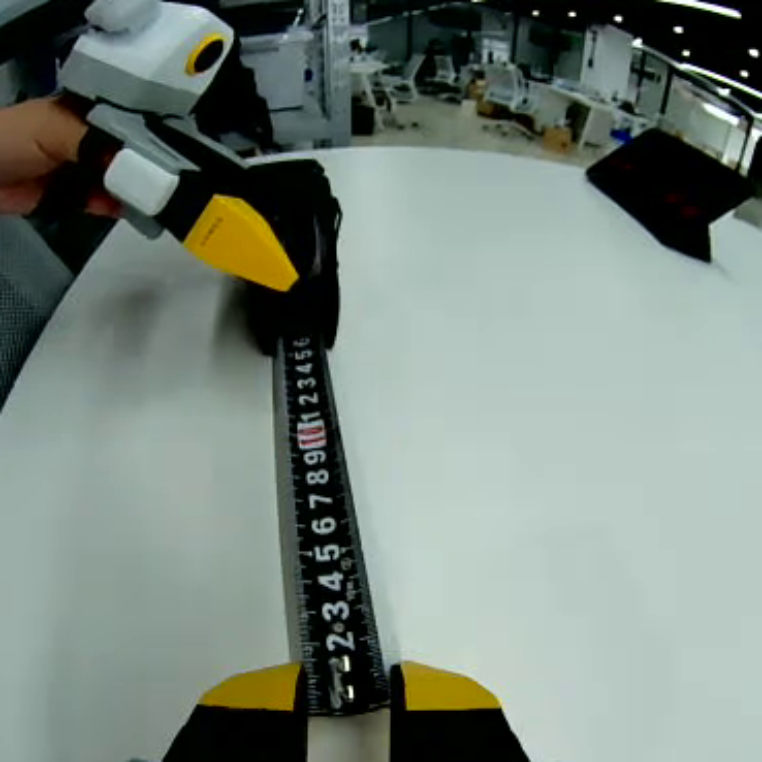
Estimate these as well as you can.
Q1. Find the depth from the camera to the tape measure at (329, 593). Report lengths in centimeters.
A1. 12.4

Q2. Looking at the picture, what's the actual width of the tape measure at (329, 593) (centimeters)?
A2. 2.4

